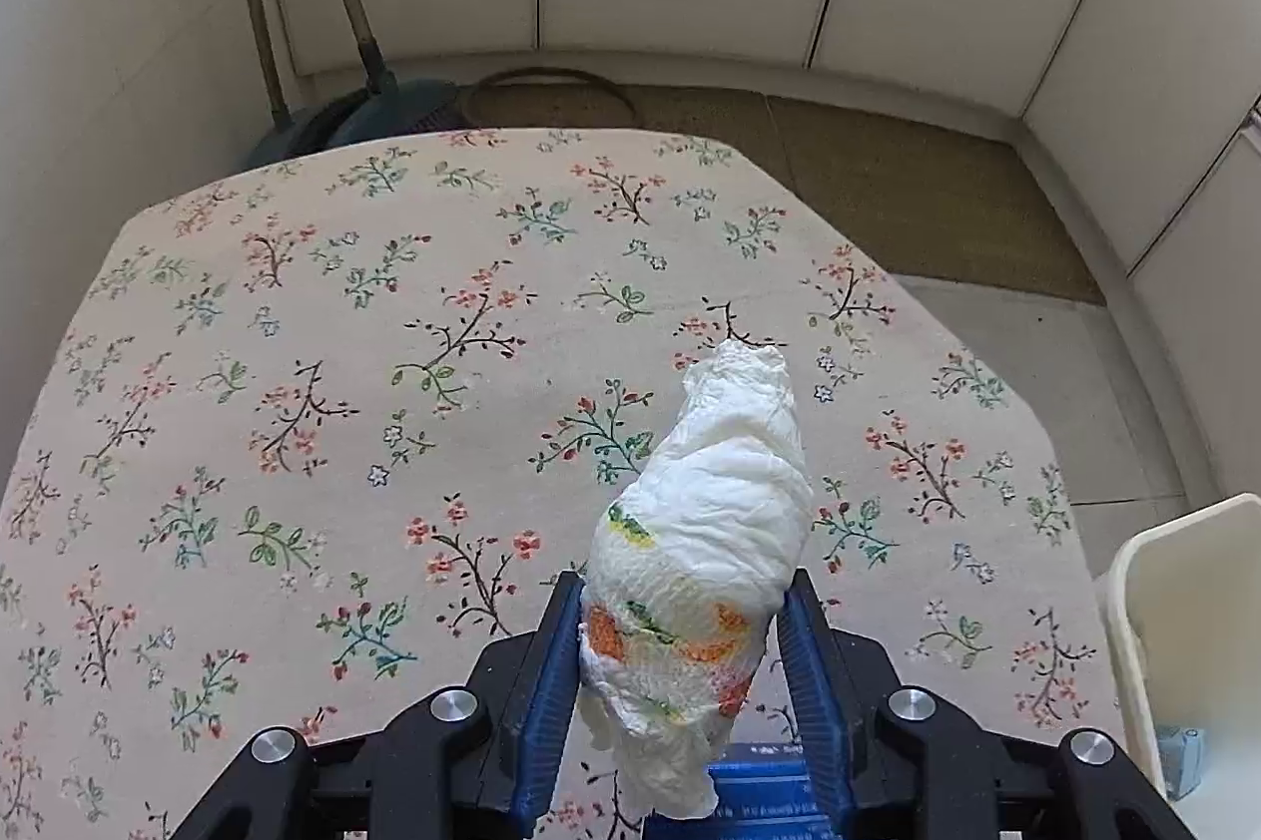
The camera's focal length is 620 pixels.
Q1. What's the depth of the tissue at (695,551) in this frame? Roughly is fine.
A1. Estimated at 10 centimetres.

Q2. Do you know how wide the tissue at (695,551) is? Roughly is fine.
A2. Approximately 3 centimetres.

